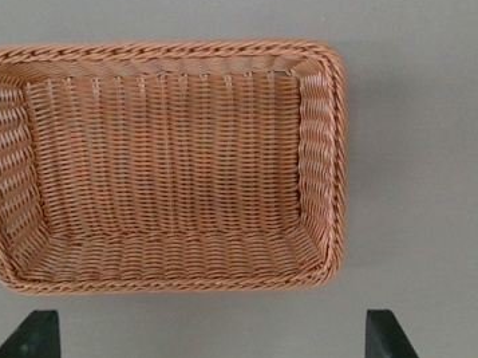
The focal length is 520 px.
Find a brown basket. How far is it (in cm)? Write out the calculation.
Location: (139, 166)
Endpoints: (150, 44), (155, 290)
Apparent size = √((155 - 150)² + (290 - 44)²) = 246 px
Actual size ≈ 23.9 cm
Depth = focal length · actual size / apparent size = 520 · 23.9 / 246 = 50.5 cm
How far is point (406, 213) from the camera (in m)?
0.558
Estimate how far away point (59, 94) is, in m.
0.514
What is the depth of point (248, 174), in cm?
53.7
